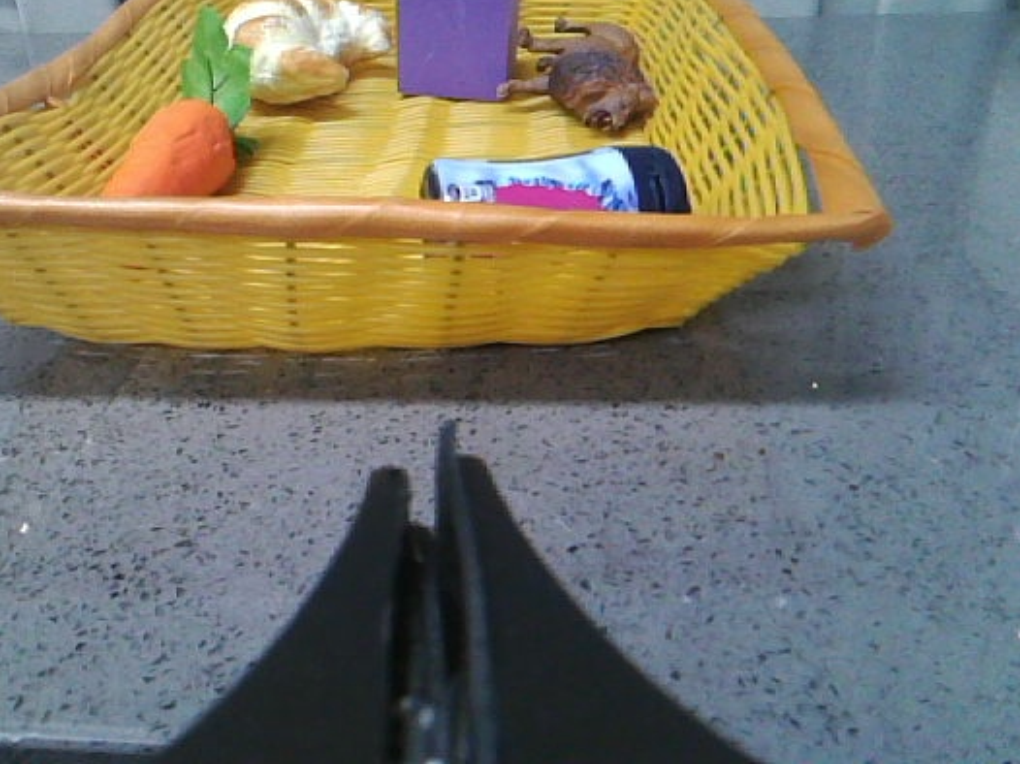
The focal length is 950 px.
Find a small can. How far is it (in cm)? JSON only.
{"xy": [605, 177], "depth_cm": 29.1}
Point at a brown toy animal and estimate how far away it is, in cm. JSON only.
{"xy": [594, 76], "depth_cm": 45.3}
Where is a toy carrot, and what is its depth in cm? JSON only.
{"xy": [189, 152], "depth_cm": 38.1}
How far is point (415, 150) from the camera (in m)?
0.46
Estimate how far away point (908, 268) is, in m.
0.34
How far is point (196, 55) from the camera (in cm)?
45.0
